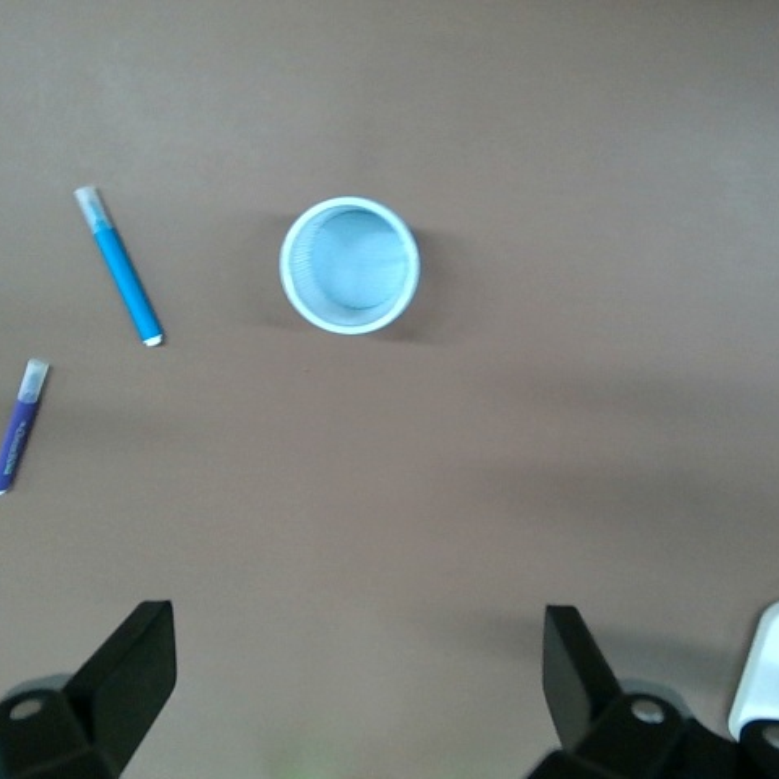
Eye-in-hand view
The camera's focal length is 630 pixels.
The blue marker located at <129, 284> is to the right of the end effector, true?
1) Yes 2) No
2
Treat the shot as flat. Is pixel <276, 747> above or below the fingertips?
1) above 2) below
2
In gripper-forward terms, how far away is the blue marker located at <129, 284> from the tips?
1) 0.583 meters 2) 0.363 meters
2
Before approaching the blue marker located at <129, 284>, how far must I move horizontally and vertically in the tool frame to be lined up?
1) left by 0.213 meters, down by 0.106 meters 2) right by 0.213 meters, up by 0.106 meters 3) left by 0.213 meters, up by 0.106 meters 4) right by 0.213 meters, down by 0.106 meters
3
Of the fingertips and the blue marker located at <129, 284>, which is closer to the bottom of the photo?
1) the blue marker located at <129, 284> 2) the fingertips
2
